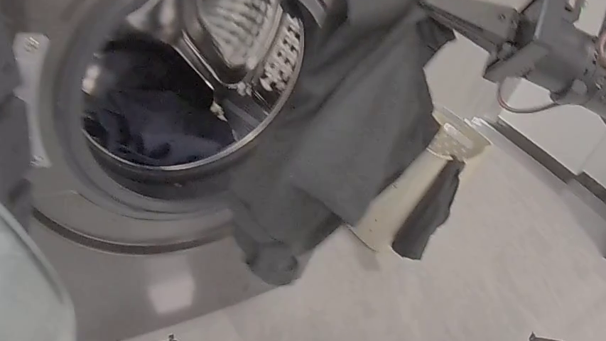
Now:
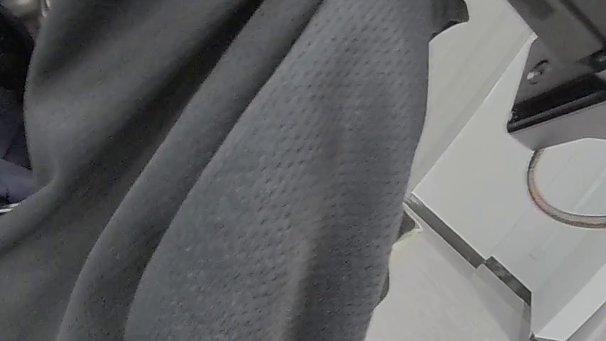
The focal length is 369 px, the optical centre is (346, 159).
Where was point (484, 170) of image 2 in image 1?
hidden
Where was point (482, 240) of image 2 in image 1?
[571, 158]
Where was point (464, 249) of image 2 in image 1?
[555, 166]
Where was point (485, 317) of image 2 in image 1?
[573, 228]
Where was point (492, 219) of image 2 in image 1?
[578, 134]
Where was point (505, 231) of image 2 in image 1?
[592, 145]
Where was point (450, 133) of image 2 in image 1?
hidden
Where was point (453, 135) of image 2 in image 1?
hidden
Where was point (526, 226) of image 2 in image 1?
out of view
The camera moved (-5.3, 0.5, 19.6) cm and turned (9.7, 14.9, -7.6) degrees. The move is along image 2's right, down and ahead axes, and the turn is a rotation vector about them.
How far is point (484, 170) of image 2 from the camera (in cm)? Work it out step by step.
In image 1: hidden, so can't triangulate
Depth ≈ 239.4 cm
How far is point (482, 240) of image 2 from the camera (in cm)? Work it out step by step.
In image 1: (571, 158)
Lens distortion: too large to triangulate
Depth ≈ 239.2 cm
